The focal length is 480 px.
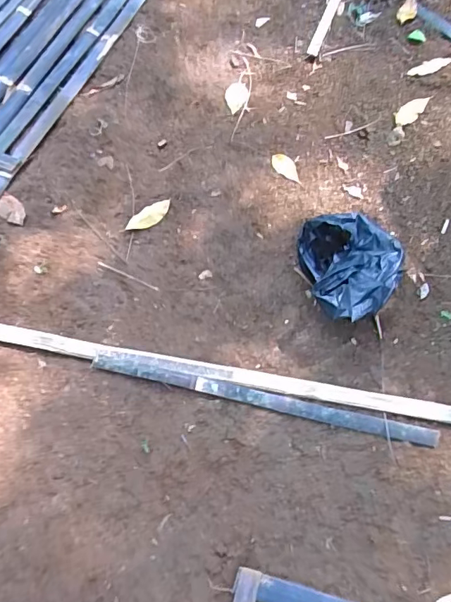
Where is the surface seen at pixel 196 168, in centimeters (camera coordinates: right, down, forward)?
(-6.0, -28.1, 100.8)

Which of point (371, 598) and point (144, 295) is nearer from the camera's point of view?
point (371, 598)

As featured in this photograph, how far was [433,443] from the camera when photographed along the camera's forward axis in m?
0.788

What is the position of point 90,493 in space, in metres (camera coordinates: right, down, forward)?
(-0.214, 0.305, 0.802)

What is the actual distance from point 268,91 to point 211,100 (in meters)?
0.138

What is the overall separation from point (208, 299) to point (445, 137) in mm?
604

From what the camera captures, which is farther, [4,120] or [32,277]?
[4,120]

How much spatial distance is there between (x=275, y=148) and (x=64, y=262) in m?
0.497

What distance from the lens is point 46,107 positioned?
1.073 meters

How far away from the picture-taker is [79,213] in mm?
984

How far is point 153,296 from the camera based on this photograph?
90.7 centimetres

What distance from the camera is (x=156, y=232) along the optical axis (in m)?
0.960

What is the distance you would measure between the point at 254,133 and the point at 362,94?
0.861 ft

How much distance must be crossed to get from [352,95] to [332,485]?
2.661 ft

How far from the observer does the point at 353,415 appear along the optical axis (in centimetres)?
80.5

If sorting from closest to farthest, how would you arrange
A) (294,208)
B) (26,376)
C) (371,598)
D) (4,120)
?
(371,598)
(26,376)
(294,208)
(4,120)

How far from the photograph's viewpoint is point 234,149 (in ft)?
3.354

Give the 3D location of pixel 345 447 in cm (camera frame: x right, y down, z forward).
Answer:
(19.9, 24.1, 80.4)

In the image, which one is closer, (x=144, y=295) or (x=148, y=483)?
(x=148, y=483)

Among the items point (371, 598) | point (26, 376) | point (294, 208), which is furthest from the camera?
point (294, 208)

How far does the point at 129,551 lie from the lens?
30.22 inches

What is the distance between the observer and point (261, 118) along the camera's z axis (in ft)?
3.458

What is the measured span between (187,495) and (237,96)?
0.828m
